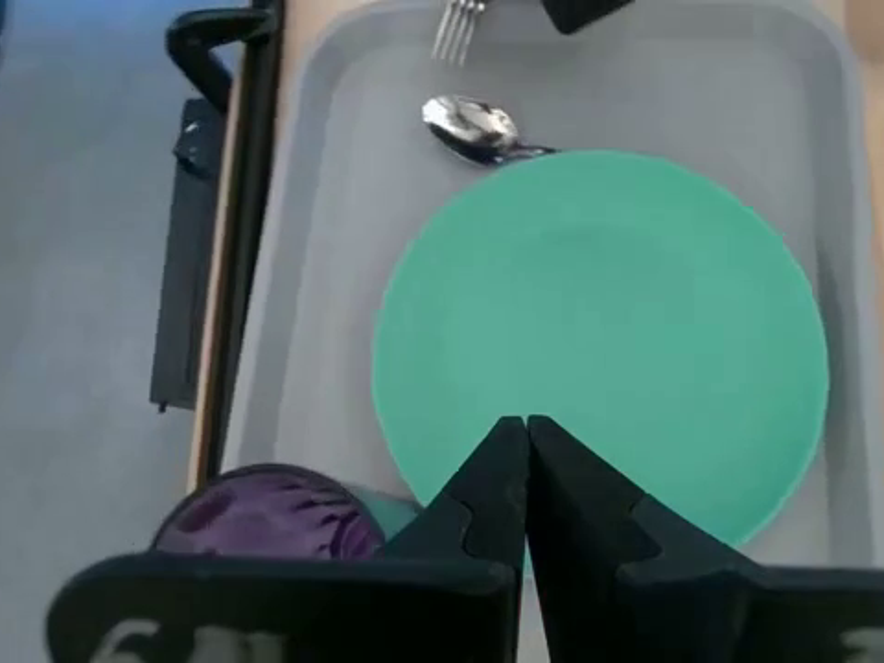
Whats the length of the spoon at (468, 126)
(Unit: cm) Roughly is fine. 8 centimetres
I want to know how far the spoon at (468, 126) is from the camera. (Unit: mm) 387 millimetres
